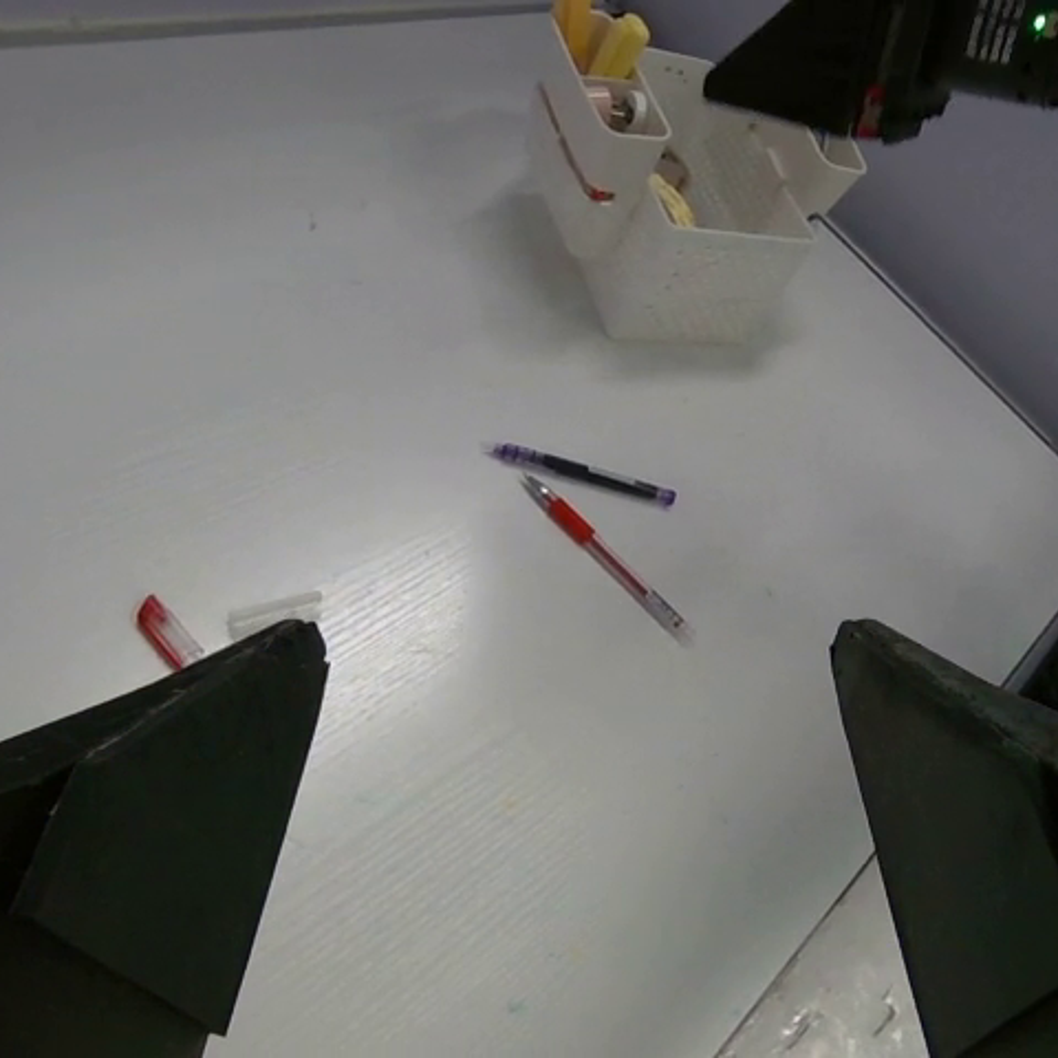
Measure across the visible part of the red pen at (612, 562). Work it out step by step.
Physical size ≈ 13.3 cm
Edge pixels: (524, 474), (687, 638)
Apparent size = √((687 - 524)² + (638 - 474)²) = 231 px
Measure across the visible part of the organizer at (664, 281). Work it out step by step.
Physical size ≈ 20.2 cm
Edge pixels: (530, 127), (792, 272)
Apparent size = √((792 - 530)² + (272 - 127)²) = 299 px
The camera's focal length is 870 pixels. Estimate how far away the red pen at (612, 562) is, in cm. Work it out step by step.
Distance from the camera = focal length · physical size / apparent size = 870 · 13.3 / 231 = 50.1 cm
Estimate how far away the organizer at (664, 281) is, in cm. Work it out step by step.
Distance from the camera = focal length · physical size / apparent size = 870 · 20.2 / 299 = 58.8 cm
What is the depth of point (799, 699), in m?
0.498
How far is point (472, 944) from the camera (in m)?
0.363
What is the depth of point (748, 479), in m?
0.579
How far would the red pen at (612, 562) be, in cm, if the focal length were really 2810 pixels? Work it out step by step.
Distance from the camera = focal length · physical size / apparent size = 2810 · 13.3 / 231 = 161.8 cm
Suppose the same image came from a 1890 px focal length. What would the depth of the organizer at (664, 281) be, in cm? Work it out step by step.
Distance from the camera = focal length · physical size / apparent size = 1890 · 20.2 / 299 = 127.7 cm
